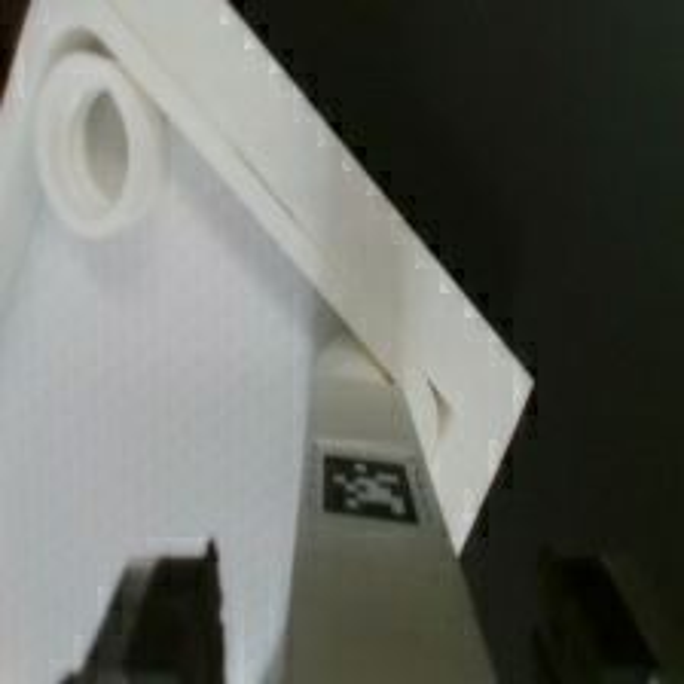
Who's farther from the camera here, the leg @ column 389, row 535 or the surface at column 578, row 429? surface at column 578, row 429
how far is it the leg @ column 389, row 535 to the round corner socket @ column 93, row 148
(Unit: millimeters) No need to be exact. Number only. 141
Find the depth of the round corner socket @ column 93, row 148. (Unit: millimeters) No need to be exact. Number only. 175
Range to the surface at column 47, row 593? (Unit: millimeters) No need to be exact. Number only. 202
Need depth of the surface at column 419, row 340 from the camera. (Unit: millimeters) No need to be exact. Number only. 165
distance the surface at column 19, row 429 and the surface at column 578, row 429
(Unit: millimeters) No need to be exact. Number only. 225
